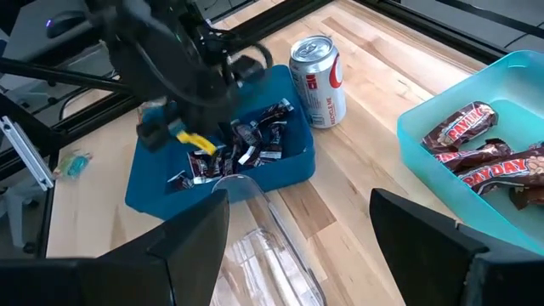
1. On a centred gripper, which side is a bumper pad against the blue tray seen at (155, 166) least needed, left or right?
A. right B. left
A. right
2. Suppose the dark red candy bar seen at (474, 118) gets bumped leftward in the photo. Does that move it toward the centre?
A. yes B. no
A. yes
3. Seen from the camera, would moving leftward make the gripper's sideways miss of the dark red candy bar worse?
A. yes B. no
A. yes
